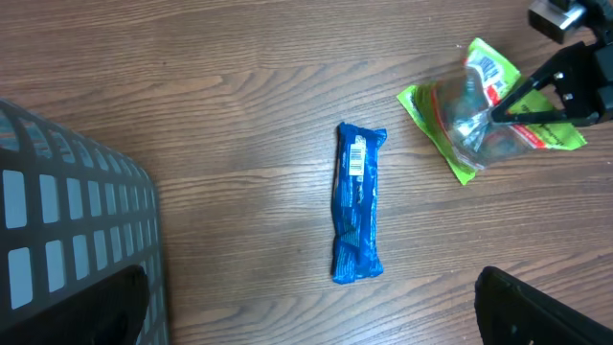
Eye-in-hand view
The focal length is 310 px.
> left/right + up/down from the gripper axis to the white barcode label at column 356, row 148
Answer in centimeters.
5.8 cm right; 6.3 cm down
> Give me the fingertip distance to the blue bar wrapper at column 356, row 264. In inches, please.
11.3 in
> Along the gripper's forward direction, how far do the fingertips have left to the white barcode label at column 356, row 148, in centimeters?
27.5 cm
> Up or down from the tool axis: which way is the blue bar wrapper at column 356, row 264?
down
